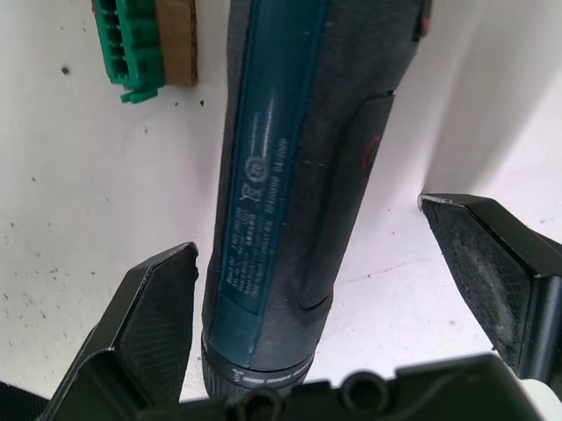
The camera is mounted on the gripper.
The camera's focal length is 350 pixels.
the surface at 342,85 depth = 2.4 in
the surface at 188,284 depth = 3.9 in
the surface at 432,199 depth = 3.7 in
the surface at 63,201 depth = 5.0 in
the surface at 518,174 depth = 3.5 in
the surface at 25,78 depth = 4.2 in
